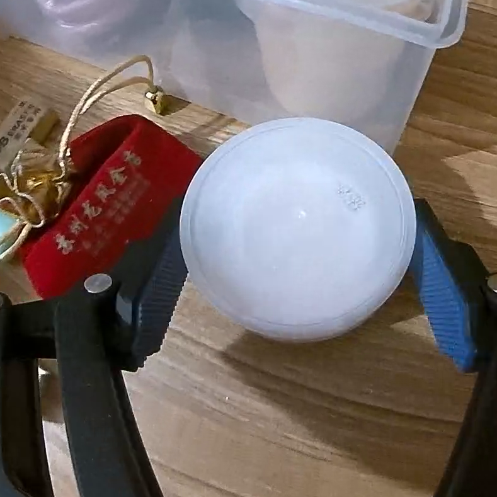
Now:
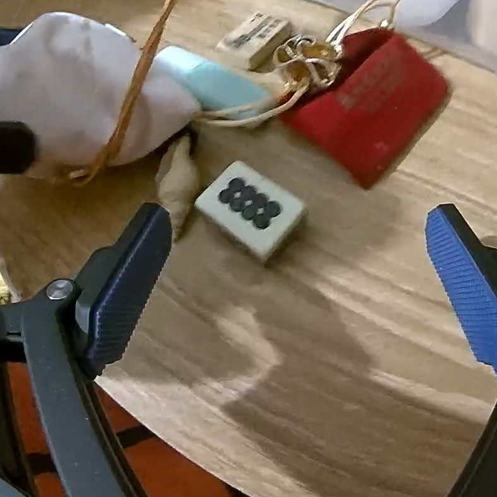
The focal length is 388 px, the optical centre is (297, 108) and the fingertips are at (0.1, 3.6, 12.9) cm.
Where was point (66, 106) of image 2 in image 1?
out of view
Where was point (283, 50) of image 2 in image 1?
[4, 180]
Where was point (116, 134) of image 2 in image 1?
out of view
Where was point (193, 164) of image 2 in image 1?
out of view
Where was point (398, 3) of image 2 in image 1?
[153, 72]
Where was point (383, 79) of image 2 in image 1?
[112, 202]
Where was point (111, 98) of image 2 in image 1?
out of view
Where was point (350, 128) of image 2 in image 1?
[67, 277]
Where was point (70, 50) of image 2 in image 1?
out of view
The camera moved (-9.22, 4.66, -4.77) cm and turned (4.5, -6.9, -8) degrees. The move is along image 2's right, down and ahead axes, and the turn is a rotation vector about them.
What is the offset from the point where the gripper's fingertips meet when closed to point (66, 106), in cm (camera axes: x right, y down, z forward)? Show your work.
Match in image 1: out of view, so can't triangulate
Depth by eye ≈ 12.2 cm
Right of the camera ≈ -8.3 cm
Down from the camera ≈ -0.1 cm
From the fingertips = (right, down, depth) − fingertips = (-8.3, -0.1, 12.2) − (0.1, 3.6, 12.9) = (-8.4, -3.7, -0.7) cm
If I closed now, would that point be between the fingertips? no
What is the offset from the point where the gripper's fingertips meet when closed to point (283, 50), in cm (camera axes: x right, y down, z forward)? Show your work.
Match in image 1: (4, 180)
Lens distortion: too large to triangulate
Depth by eye ≈ 17.2 cm
Right of the camera = (x − centre x) × depth / focal length = (283 − 297) × 17.2 / 388 = -0.6 cm
Down from the camera = (y − centre y) × depth / focal length = (50 − 108) × 17.2 / 388 = -2.6 cm
From the fingertips = (right, down, depth) − fingertips = (-0.6, -2.6, 17.2) − (0.1, 3.6, 12.9) = (-0.7, -6.2, 4.3) cm
If I closed now, would that point be between the fingertips? no
